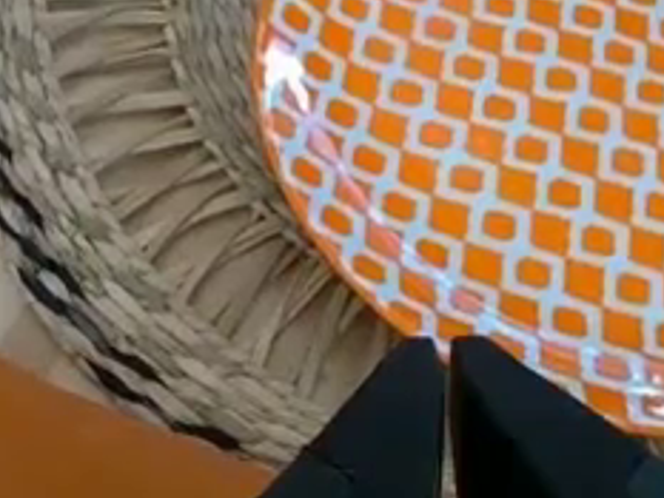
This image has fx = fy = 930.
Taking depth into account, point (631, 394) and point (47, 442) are 0.14 meters apart.
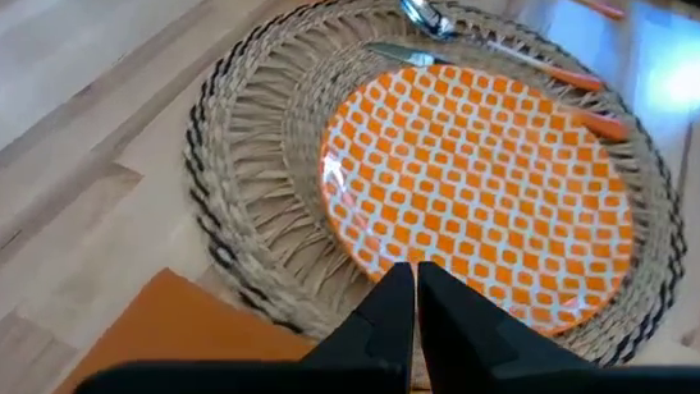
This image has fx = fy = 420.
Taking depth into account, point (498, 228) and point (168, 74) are 0.27 meters apart.
